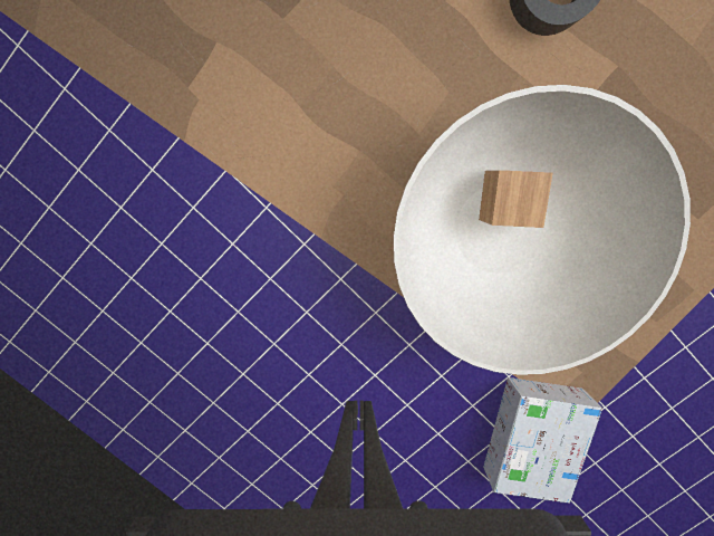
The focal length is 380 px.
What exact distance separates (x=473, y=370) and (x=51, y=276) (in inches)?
13.71

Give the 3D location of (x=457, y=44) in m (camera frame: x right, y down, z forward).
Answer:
(0.068, -0.151, 0.255)

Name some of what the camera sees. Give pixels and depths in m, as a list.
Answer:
- bowl (561, 265): 0.278 m
- box (540, 439): 0.293 m
- block (514, 198): 0.242 m

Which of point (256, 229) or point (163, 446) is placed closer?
point (256, 229)

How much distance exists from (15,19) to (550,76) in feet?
1.205

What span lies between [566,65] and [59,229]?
389mm

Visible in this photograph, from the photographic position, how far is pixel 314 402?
12.70 inches

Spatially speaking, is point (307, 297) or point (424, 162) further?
point (307, 297)

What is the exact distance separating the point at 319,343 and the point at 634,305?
221 millimetres

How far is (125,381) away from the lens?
0.321 m

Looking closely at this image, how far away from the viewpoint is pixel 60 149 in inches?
10.90

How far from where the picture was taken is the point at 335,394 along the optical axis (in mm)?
320

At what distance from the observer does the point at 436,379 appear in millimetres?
315

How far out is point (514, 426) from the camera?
0.954 feet

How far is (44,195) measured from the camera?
285 mm

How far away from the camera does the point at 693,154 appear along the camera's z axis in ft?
0.881

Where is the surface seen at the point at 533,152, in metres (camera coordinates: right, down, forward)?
(0.120, -0.079, 0.257)

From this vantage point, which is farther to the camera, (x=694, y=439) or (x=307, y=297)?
(x=694, y=439)
